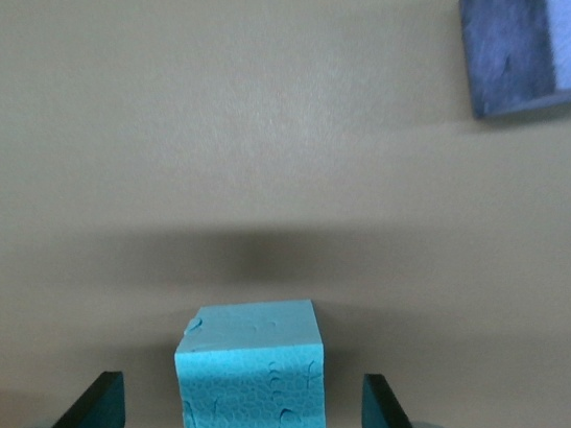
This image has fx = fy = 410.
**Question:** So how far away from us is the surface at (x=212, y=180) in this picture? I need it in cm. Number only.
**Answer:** 20.6

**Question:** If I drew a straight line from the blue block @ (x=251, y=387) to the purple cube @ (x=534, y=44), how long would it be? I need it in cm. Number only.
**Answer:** 17.2

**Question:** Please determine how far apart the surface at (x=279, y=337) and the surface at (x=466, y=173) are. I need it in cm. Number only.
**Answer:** 12.8

